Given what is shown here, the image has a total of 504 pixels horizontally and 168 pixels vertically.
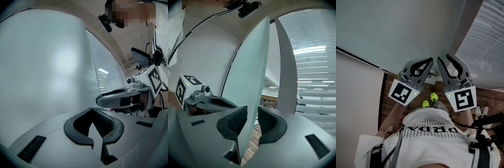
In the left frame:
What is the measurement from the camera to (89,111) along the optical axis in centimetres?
8.9

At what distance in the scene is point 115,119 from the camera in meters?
0.045

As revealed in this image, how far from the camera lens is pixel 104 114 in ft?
0.223

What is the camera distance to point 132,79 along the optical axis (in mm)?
113

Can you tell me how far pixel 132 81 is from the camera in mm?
111

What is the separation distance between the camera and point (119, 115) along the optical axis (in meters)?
0.050

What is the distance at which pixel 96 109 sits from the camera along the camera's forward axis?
9.1 centimetres
